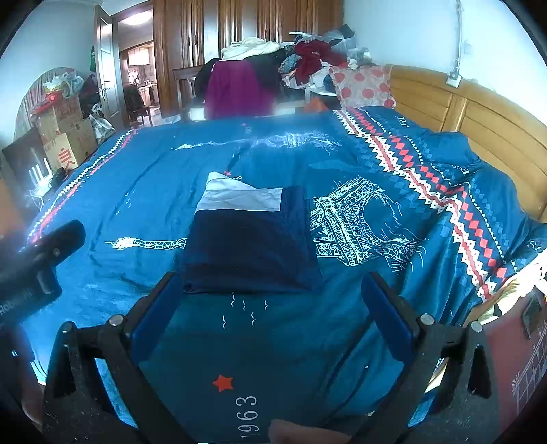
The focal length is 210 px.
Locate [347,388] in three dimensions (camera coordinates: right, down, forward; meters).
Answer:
(0.112, 0.251, 0.214)

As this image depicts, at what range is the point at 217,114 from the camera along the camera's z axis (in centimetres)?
147.1

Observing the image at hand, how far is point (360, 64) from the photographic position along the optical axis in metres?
1.27

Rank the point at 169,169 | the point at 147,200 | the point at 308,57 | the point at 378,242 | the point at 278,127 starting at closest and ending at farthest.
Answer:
the point at 378,242 < the point at 147,200 < the point at 169,169 < the point at 278,127 < the point at 308,57

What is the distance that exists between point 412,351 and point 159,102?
2.55 m

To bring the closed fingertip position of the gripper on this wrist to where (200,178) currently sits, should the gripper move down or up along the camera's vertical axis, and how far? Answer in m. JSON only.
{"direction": "up", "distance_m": 0.162}

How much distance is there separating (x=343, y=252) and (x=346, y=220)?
0.11m

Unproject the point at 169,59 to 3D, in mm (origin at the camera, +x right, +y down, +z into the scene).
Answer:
(-1030, -1611, 1507)

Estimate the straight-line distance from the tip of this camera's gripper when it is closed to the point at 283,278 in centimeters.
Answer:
25.6

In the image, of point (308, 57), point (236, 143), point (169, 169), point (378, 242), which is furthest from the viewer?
point (308, 57)

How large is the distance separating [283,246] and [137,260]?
32.7cm

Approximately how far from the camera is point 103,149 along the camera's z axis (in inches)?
35.98

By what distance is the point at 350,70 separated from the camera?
1.15m

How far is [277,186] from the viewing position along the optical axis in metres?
0.61

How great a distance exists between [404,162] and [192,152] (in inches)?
33.38

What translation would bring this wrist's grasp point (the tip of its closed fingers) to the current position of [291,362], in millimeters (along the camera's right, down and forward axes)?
(30, 182, 130)

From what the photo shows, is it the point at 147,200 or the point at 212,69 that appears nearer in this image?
the point at 147,200

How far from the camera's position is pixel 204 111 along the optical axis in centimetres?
149.1

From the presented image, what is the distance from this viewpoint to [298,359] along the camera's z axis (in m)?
0.26

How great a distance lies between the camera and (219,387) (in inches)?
8.64

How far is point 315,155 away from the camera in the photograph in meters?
0.76

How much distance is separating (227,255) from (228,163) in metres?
0.42

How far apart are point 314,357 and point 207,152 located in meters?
0.80

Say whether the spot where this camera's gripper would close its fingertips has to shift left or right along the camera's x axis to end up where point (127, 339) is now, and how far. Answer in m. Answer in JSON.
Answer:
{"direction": "left", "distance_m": 0.055}

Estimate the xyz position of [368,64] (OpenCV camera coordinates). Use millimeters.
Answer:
(788, -1226, 1214)

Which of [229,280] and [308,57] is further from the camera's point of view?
[308,57]

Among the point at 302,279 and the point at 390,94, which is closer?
the point at 302,279
